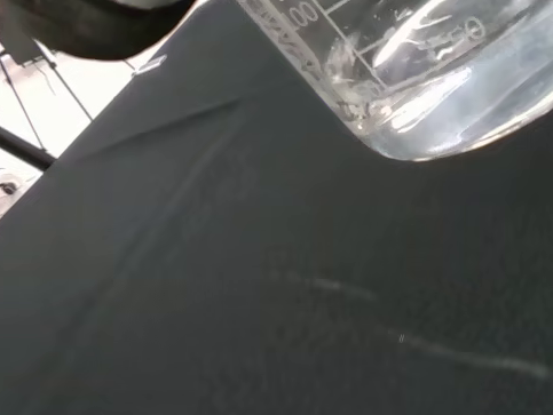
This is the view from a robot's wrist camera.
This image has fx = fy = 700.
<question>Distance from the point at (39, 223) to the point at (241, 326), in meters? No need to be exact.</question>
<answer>about 0.30m</answer>
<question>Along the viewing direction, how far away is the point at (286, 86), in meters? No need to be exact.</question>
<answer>about 0.51m</answer>
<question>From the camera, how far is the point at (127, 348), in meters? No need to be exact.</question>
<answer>about 0.35m</answer>
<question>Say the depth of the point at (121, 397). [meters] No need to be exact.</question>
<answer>about 0.32m</answer>
